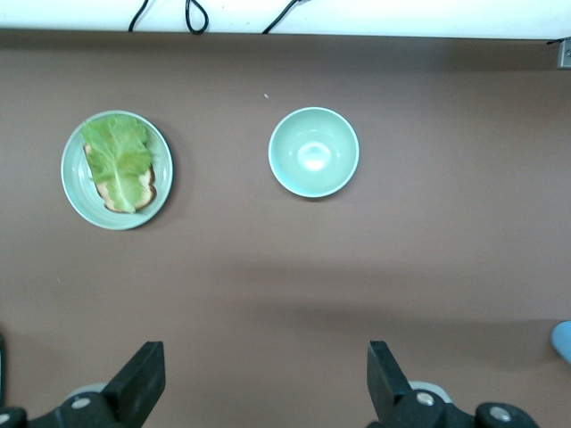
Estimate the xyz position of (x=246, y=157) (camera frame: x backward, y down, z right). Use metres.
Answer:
(-0.582, -0.102, -0.070)

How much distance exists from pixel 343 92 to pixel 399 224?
233 millimetres

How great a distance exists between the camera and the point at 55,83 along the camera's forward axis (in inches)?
24.16

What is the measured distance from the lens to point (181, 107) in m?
0.591

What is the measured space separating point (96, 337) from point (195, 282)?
0.214 m

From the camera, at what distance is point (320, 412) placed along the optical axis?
579 millimetres

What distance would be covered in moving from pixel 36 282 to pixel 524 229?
0.843 meters

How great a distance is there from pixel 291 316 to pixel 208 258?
173mm

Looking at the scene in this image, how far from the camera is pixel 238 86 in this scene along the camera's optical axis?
1.906 ft

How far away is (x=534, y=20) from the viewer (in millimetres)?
530

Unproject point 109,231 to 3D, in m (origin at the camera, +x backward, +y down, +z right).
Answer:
(-0.610, 0.024, -0.318)

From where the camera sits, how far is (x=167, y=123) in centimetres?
59.4

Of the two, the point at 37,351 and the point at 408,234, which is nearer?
the point at 408,234

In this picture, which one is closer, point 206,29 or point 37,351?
point 206,29

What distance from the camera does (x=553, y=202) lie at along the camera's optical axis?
534 mm

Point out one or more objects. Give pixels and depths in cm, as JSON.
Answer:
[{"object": "mint-green bowl", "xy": [313, 152], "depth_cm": 55.9}, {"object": "plate", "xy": [80, 182], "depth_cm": 59.9}]

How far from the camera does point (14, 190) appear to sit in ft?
2.055
